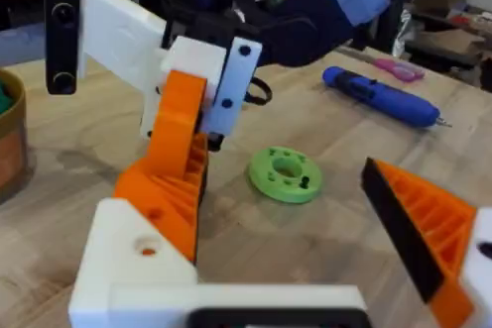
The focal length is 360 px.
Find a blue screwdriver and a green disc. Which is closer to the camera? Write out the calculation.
Blue screwdriver: pixel (409, 108), depth ~ 60.4 cm
Green disc: pixel (285, 174), depth ~ 45.6 cm
Compare the depths: 45.6 < 60.4
Closer to the camera: green disc
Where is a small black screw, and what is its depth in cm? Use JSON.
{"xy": [245, 50], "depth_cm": 23.3}
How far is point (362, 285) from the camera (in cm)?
34.5
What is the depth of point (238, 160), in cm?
47.4
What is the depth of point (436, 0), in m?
1.607
